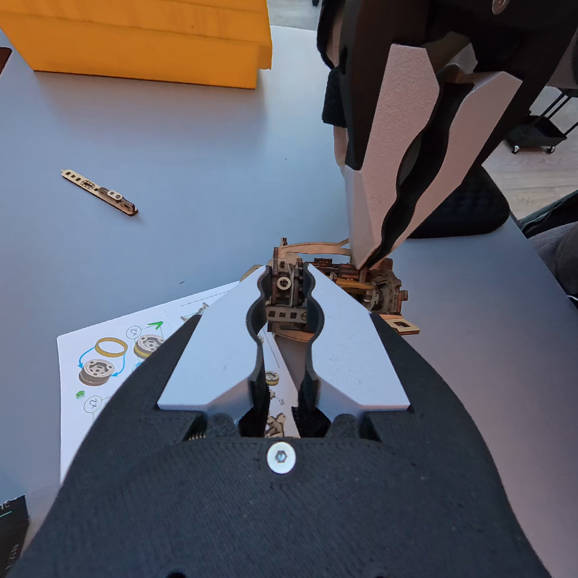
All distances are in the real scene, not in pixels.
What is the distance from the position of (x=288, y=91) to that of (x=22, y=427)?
1.481 feet

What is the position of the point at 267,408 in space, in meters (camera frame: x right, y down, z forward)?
(-0.015, 0.083, 0.168)

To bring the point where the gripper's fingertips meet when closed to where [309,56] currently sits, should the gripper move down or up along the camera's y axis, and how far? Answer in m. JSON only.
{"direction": "up", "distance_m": 0.376}

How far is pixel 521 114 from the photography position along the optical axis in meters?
0.11

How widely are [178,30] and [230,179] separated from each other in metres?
0.18

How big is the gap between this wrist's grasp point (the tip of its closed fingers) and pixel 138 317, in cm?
12.4

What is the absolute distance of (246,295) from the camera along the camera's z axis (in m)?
0.11

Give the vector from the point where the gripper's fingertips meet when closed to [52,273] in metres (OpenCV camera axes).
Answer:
(-0.184, 0.002, 0.037)

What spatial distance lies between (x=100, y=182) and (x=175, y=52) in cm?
19.3

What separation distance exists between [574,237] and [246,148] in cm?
37.1

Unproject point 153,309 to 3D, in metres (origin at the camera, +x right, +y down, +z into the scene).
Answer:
(-0.106, 0.016, 0.190)

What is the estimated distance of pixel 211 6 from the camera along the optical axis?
0.26m

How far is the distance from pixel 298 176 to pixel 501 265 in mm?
246

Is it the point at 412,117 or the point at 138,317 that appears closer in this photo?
the point at 412,117

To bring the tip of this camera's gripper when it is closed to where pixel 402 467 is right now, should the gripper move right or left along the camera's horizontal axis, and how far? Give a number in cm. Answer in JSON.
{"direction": "right", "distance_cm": 2.3}

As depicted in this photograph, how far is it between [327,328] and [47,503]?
0.19 metres

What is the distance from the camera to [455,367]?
0.21m

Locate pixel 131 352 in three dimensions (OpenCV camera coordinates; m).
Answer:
(-0.113, 0.046, 0.174)

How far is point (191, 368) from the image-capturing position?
0.241 feet

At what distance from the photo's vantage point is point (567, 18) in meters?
0.09

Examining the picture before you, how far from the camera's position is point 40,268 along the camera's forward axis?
0.622ft

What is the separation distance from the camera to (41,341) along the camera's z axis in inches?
6.63

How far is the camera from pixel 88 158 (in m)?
0.24

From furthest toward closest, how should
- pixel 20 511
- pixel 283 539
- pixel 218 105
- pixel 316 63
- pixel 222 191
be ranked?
pixel 316 63, pixel 218 105, pixel 222 191, pixel 20 511, pixel 283 539

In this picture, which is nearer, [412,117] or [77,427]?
[412,117]

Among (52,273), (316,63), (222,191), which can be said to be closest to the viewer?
(52,273)

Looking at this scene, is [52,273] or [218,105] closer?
[52,273]
